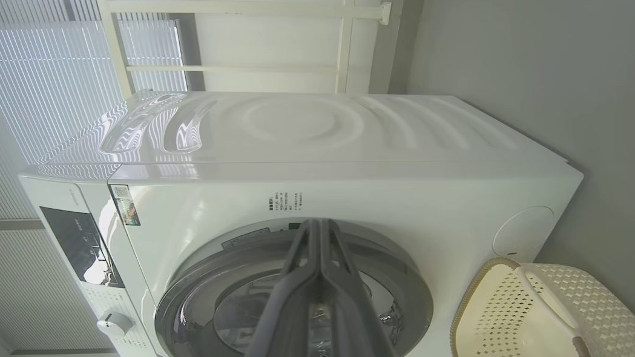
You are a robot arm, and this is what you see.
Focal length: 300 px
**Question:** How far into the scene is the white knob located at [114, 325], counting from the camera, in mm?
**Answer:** 490 millimeters

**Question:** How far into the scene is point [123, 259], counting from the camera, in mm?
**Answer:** 429 millimeters

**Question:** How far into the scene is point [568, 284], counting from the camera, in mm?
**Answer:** 415 millimeters

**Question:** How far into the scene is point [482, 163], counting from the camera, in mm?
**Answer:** 469 millimeters

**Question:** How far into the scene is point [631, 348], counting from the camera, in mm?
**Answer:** 342 millimeters

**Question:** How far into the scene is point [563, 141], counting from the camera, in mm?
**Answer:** 517 millimeters

